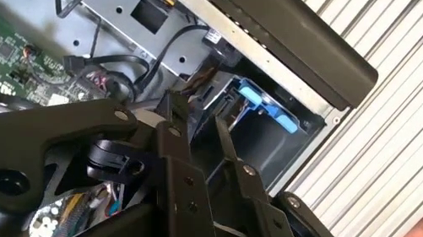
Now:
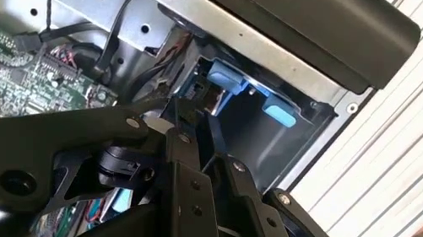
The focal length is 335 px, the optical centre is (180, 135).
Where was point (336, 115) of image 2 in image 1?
[325, 124]
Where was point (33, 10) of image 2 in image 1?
[76, 41]
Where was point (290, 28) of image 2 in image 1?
[299, 60]
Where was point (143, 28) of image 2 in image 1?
[181, 59]
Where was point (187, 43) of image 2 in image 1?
[212, 74]
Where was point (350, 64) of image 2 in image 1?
[336, 88]
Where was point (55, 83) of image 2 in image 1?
hidden
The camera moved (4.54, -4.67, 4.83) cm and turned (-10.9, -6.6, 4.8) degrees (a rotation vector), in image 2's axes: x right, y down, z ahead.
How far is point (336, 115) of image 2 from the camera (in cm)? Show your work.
Same point in image 1: (325, 124)
Lens distortion: small
Without the rotation = (325, 124) rotated by (10.9, 6.6, -4.8) degrees = (374, 41)
Disparity in y = 41 - 115 = -74 px
Pixels from centre = 41 - 135 = -94 px
Depth = (focal length * move down - pixels from centre * move ahead) / disparity = (335 * (-4.67) - (-94) * 4.83) / (-74) = (-1564.45 - (-454.02)) / (-74) = -1110.43 / (-74) = 15.0 cm
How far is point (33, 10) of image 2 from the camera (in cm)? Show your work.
Same point in image 1: (76, 41)
Lens distortion: small
Without the rotation = (76, 41) rotated by (10.9, 6.6, -4.8) degrees = (101, -20)
Disparity in x = 101 - 33 = 68 px
Pixels from centre = 101 - 180 = -79 px
Depth = (focal length * move right - pixels from centre * move ahead) / disparity = (335 * 4.54 - (-79) * 4.83) / 68 = (1520.9 - (-381.57)) / 68 = 1902.47 / 68 = 28.0 cm
